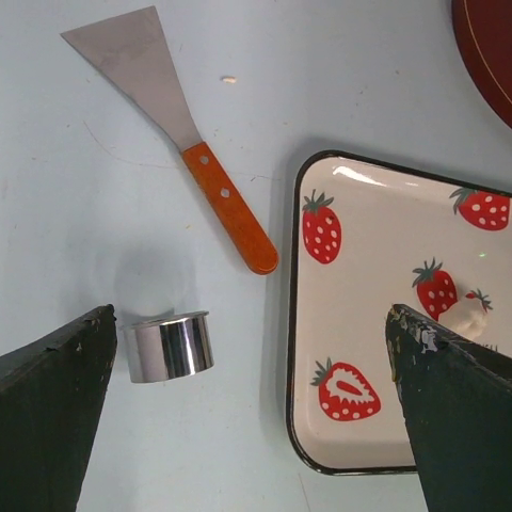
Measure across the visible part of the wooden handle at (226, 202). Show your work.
Physical span ≈ 11.4 cm
Endpoints: (192, 148), (270, 271)
Span in the image = √((270 - 192)² + (271 - 148)²) = 146 px
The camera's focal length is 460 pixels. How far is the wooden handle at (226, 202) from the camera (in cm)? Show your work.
Distance = focal length · physical span / span in the image = 460 · 11.4 / 146 = 35.9 cm
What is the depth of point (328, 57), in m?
0.444
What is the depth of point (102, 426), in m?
0.306
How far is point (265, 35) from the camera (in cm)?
42.2
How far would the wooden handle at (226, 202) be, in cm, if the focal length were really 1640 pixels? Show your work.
Distance = focal length · physical span / span in the image = 1640 · 11.4 / 146 = 128.1 cm
